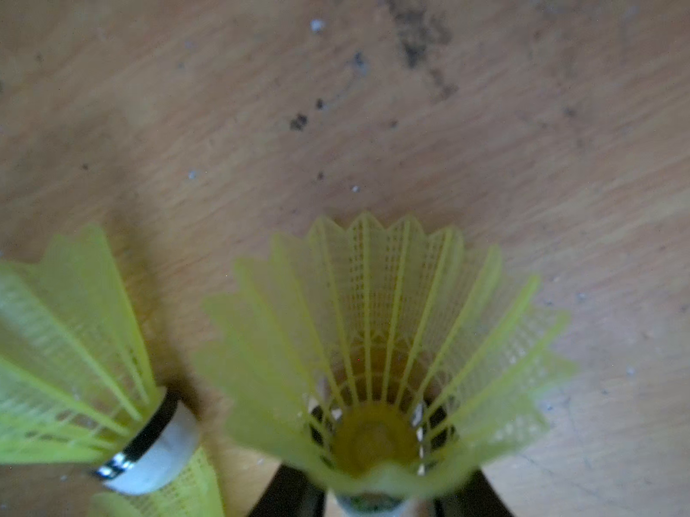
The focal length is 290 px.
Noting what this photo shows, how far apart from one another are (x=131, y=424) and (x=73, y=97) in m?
0.095

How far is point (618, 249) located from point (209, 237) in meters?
0.116

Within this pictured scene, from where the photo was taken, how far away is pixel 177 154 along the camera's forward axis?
90 millimetres

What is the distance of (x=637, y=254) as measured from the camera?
0.070 metres

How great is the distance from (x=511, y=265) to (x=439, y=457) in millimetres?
52

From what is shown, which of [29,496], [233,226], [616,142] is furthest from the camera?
[29,496]

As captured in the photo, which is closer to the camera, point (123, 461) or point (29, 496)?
point (123, 461)

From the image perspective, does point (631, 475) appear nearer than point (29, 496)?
Yes

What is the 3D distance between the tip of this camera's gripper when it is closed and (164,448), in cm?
6.5

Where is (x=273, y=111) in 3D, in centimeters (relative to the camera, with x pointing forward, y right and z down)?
(8.1, -1.9, -3.8)

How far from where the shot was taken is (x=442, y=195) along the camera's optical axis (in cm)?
7.7

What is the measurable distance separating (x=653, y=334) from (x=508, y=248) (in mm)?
46

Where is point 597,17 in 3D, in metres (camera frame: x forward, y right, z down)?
(0.061, 0.057, -0.051)

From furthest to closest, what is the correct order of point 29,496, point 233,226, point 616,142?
point 29,496 > point 233,226 > point 616,142

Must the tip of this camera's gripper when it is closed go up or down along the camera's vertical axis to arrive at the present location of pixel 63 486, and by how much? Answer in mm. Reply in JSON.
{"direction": "down", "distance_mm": 46}

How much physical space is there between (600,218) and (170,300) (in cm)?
13.1

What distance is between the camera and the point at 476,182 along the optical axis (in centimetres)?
7.4

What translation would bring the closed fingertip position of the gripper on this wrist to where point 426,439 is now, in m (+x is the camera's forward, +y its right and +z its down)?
(-0.011, 0.017, -0.001)

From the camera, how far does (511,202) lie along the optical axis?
7.3cm

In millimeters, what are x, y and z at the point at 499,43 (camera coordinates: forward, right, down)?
(66, 37, -48)

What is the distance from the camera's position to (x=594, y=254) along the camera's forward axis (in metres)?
0.072

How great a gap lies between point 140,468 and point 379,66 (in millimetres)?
131

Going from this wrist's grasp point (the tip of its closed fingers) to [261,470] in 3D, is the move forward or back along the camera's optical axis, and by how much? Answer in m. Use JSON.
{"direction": "forward", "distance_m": 0.019}

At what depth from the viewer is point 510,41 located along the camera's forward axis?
0.216ft

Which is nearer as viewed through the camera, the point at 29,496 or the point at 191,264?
the point at 191,264

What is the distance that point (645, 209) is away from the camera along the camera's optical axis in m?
0.067

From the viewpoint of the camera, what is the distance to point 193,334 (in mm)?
105
